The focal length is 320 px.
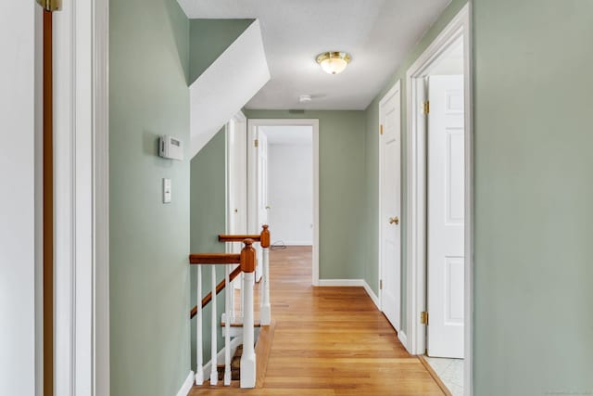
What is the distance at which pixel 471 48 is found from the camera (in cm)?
151

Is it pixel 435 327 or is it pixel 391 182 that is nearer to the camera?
pixel 435 327

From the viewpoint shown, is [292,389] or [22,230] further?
[292,389]

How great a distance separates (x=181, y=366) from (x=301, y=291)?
2086 mm

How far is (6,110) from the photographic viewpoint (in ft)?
3.04

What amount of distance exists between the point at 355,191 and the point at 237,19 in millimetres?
2530

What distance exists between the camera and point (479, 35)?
146 centimetres

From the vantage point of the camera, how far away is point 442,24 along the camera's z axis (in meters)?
1.79

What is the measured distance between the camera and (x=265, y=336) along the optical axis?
2.53 metres

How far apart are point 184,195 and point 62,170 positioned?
89cm

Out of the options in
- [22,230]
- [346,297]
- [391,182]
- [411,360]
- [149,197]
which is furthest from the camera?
[346,297]

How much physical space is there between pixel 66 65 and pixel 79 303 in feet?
2.42

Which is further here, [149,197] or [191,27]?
[191,27]

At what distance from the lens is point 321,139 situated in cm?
393

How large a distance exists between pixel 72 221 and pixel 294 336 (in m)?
2.04

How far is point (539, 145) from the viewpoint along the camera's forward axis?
3.58 ft

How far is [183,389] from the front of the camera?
1794 millimetres

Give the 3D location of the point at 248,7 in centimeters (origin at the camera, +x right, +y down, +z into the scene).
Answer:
(-27, -106, 175)

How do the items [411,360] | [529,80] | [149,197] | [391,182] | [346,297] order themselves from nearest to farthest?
[529,80] < [149,197] < [411,360] < [391,182] < [346,297]

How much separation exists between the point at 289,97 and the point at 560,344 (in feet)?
9.87

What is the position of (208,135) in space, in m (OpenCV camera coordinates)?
(-0.67, -0.47, 2.39)

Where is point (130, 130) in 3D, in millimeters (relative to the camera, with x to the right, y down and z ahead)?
(-661, -269, 1252)

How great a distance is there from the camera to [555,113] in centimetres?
101
